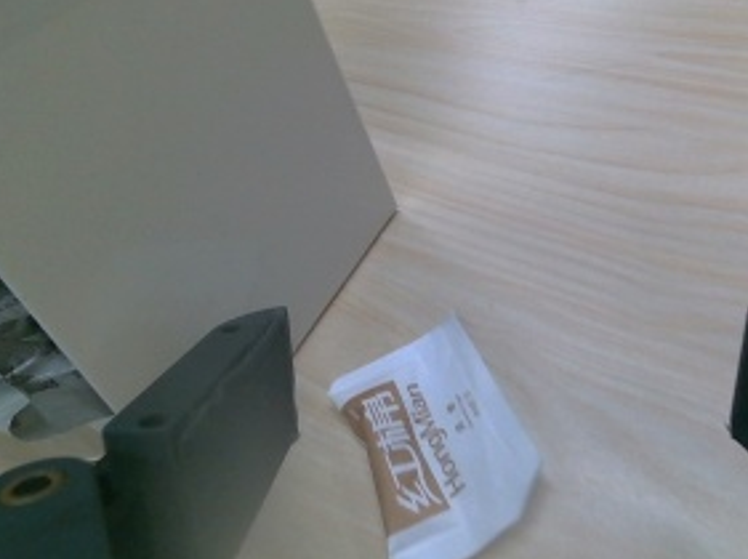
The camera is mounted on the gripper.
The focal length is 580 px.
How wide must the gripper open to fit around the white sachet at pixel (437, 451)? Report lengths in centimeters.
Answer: Roughly 4.6 centimeters.
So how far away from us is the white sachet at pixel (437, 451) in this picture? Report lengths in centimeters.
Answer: Roughly 17.4 centimeters.
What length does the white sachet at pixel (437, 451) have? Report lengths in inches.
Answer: Roughly 2.7 inches.
